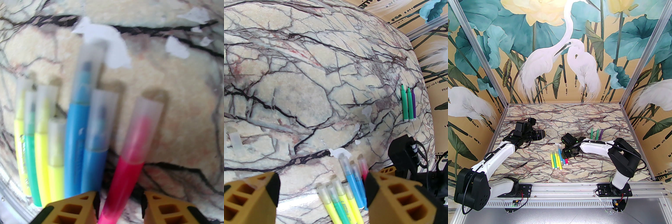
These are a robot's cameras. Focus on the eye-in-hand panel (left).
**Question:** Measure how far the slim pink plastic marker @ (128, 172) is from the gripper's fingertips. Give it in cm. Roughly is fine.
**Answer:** Approximately 2 centimetres.

